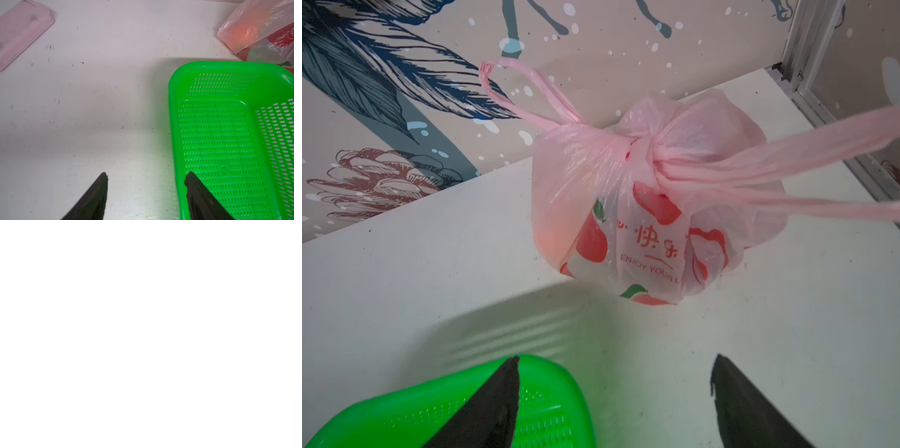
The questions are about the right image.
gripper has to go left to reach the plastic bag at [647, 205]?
no
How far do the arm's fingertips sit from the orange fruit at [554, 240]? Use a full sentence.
The orange fruit at [554, 240] sits 19.8 cm from the gripper's fingertips.
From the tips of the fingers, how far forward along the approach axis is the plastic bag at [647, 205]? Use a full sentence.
In the gripper's forward direction, the gap from the tips to the plastic bag at [647, 205] measures 11.8 cm.
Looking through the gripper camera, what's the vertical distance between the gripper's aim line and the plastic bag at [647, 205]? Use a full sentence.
For the arm to point straight at the plastic bag at [647, 205], its up/down shift in the gripper's own frame is 1.2 cm up.
